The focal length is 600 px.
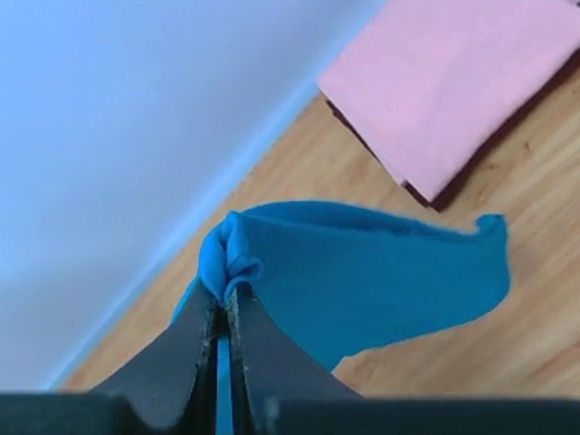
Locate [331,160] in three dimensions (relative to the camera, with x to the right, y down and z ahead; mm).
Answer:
(52, -73, 775)

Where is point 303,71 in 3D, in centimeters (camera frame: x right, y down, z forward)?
(1.8, -20.2, 83.0)

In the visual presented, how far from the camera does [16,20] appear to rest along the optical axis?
0.59 m

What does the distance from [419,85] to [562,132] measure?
0.15 m

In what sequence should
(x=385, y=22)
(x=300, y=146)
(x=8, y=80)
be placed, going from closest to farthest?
1. (x=8, y=80)
2. (x=385, y=22)
3. (x=300, y=146)

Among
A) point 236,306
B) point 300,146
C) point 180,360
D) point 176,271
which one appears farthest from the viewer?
point 176,271

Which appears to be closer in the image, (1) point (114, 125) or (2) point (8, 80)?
(2) point (8, 80)

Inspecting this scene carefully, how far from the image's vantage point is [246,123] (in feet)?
2.77

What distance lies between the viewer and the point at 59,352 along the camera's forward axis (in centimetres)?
97.5

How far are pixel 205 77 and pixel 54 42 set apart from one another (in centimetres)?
19.8

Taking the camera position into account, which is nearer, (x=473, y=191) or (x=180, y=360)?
(x=180, y=360)

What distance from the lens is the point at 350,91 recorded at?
71.8cm

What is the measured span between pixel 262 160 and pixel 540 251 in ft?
1.31

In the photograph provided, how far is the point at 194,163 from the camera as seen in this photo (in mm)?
845

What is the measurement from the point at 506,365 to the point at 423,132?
0.804 ft

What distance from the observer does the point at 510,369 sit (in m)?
0.57

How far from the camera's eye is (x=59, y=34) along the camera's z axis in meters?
0.63

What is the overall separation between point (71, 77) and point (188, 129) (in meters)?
0.18

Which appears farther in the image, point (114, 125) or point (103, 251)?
point (103, 251)

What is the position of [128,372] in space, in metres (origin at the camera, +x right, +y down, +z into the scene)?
(-0.024, 0.023, 0.086)

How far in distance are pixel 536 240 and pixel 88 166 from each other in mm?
533

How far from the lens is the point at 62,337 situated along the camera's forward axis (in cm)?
95.4

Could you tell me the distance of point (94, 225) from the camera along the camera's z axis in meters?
0.83
